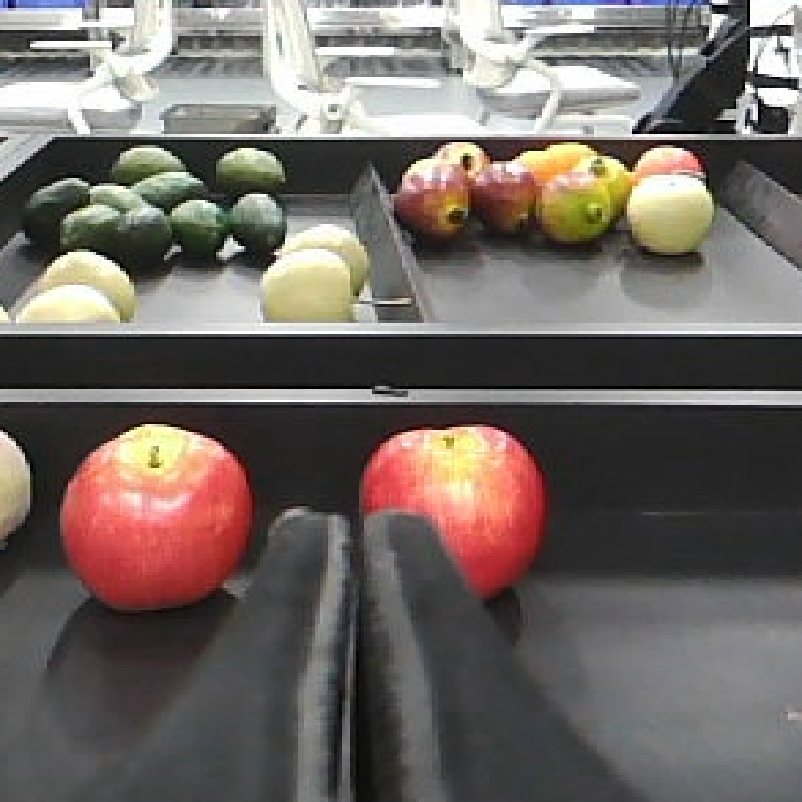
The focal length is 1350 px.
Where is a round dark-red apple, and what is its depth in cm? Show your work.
Pixel: (154, 507)
Edges: (61, 517), (250, 517)
Size in the image = 250 - 61 = 189 px
Actual size ~ 9.5 cm
Depth = focal length * actual size / size in the image = 1350 * 9.5 / 189 = 67.9 cm
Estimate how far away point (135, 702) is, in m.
0.632
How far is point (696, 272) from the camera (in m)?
1.290
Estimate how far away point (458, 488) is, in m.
0.684
